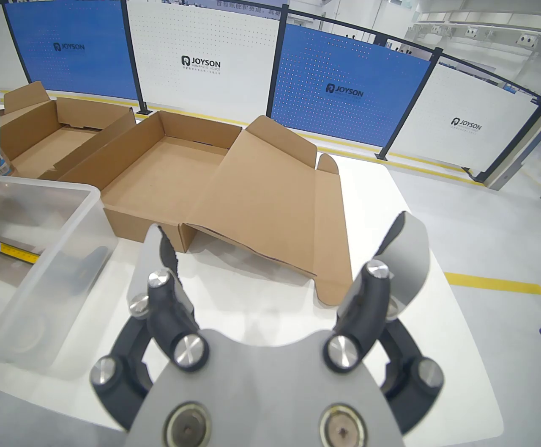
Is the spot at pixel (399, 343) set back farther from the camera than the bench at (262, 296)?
Nope.
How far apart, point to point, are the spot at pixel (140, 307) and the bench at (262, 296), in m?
0.224 meters.
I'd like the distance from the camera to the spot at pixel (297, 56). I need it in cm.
189.5 centimeters.
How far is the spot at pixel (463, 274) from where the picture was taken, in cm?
133.7 centimeters.
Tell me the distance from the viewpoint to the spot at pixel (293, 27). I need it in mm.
1742 millimeters.
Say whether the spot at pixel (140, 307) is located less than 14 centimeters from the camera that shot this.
Yep.
